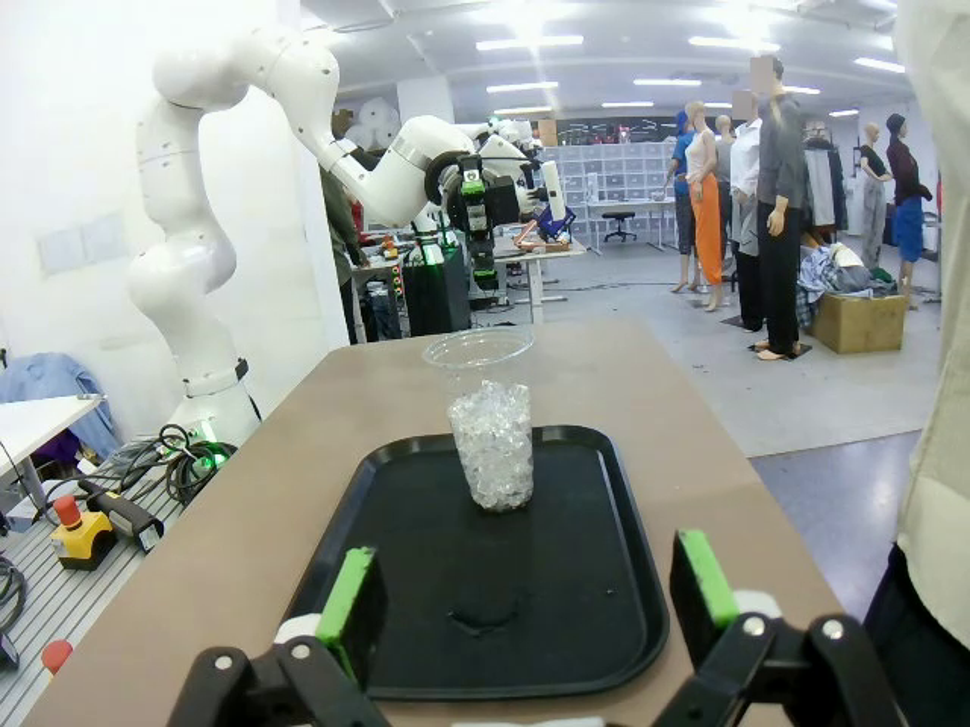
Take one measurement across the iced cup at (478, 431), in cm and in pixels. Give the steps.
True span ≈ 15.2 cm
Edges: (478, 330), (478, 503)
Span in the image = 503 - 330 = 173 px
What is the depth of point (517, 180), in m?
0.668
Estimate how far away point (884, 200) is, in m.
4.251
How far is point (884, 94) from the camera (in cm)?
478.8
